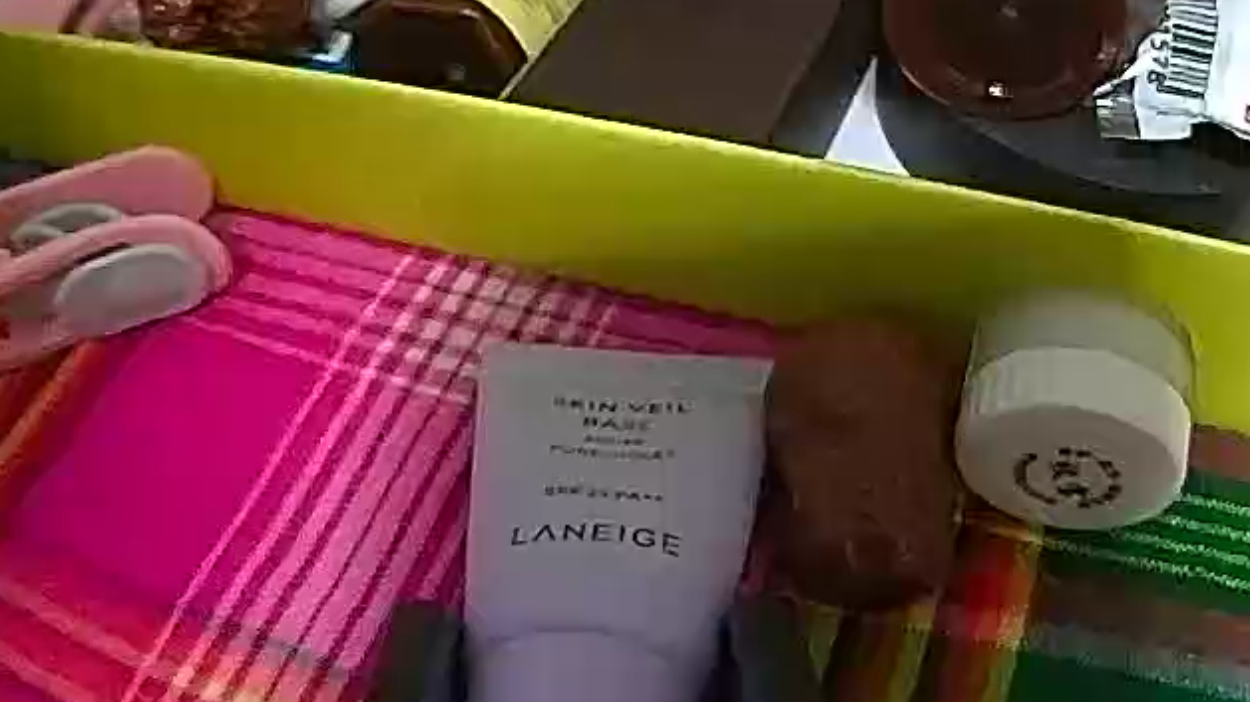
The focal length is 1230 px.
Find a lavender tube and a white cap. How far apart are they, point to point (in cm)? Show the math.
Lavender tube: at (610, 462), depth: about 13.2 cm
White cap: at (1073, 418), depth: about 12.6 cm
Offset in the image plane: about 5.0 cm
Depth offset = 13.2 - 12.6 = 0.6 cm
Total distance = sqrt(offset in the image plane^2 + depth offset^2) = sqrt(5.0^2 + 0.6^2) = 5.0 cm
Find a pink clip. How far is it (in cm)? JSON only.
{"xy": [22, 273], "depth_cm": 16.2}
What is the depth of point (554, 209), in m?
0.161
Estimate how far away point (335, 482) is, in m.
0.155
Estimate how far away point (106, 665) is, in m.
0.140
